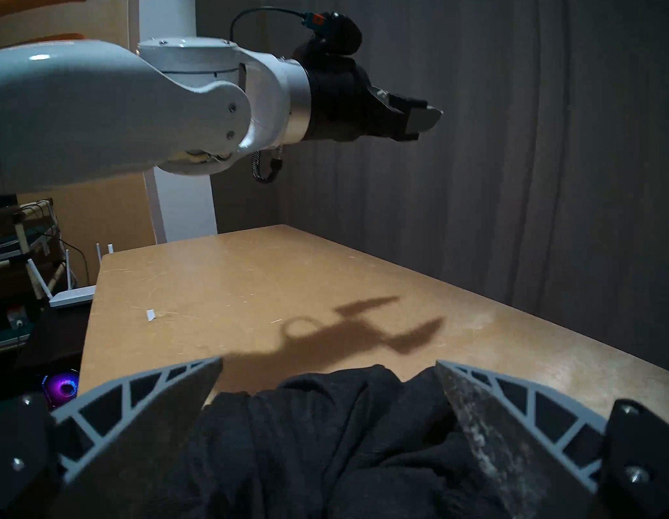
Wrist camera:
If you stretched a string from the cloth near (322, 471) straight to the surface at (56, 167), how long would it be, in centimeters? Around 21.4 cm, point to point.
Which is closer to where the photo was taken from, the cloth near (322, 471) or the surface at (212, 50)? Going with the cloth near (322, 471).
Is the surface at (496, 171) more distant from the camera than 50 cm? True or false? true
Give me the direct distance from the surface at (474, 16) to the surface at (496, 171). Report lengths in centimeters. Estimated: 48.9 cm.
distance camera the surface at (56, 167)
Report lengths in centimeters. 14.8 cm, roughly.
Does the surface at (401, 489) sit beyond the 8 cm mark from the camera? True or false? true
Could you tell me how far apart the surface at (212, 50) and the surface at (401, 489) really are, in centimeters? Approximately 28.5 cm.
